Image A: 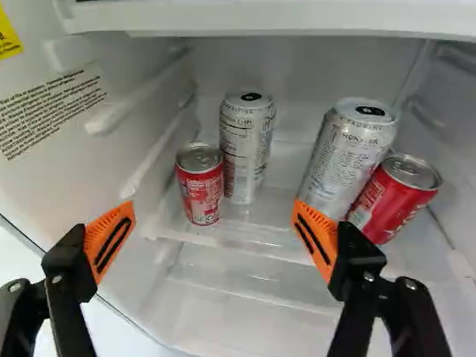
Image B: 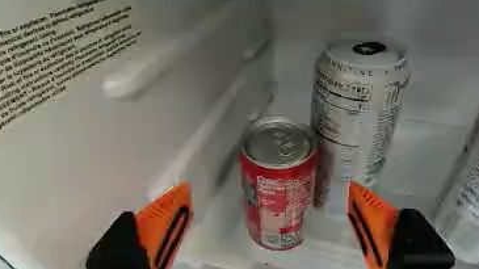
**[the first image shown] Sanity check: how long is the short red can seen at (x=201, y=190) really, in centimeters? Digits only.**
11.2

